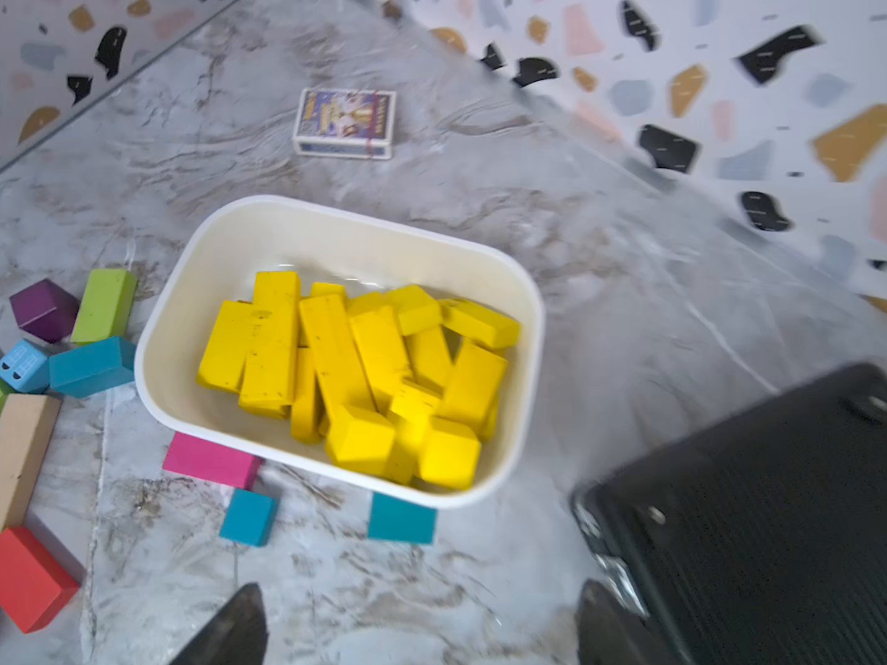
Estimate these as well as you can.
Question: Determine the left-right offset of the white tub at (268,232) from the fingertips. [centimetres]
Answer: 11.9 cm left

Question: Would the gripper have to move left or right to meet the teal block at (91,368)?
Answer: left

Question: Is the white tub still farther away than 10 cm along the line the tool tip is pointing? True or false?
Answer: true

Question: How far does the hand have to reach forward to get level with the teal block at (91,368)? [centimetres]
Answer: 20.1 cm

